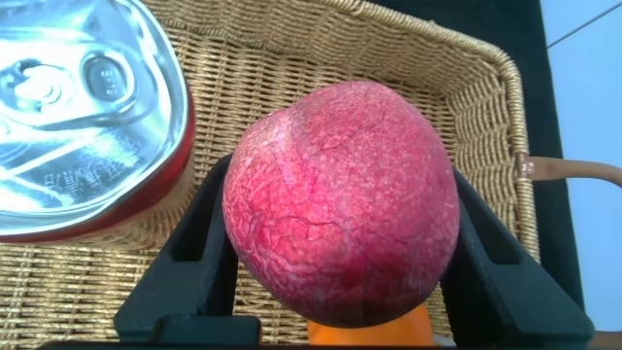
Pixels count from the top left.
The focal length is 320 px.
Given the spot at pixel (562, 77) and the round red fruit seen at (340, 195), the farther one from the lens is the spot at pixel (562, 77).
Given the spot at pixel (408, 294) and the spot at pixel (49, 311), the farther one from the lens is the spot at pixel (49, 311).
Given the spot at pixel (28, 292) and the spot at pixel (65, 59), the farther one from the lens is the spot at pixel (28, 292).
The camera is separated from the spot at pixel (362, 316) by three inches.
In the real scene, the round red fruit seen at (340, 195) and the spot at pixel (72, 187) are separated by two inches, point to point.
